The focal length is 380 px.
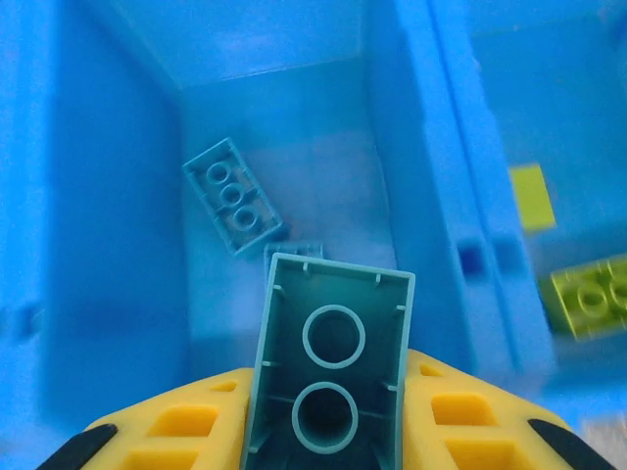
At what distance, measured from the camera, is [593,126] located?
0.225 m

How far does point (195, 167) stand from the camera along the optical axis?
0.223 meters

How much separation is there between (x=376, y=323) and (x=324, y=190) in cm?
16.1

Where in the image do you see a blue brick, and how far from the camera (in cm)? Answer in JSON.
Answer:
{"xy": [333, 352], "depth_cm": 8.3}

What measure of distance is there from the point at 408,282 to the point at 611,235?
197 mm

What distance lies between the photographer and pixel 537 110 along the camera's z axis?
23.1cm

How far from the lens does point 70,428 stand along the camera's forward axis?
0.408 ft

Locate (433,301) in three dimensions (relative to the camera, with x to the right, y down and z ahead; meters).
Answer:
(0.044, 0.025, 0.143)

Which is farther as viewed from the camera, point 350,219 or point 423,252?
point 350,219

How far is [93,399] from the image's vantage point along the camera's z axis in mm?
137

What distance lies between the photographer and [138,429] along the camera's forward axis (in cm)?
6.2

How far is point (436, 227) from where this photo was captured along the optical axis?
12.5cm

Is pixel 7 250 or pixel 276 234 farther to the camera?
pixel 276 234

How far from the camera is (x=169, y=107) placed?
0.776 ft

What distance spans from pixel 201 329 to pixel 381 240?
117 mm

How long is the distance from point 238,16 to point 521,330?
0.203 meters

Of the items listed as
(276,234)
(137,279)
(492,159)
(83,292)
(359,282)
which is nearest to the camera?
(359,282)

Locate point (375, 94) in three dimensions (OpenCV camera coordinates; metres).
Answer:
(0.035, -0.081, 0.220)
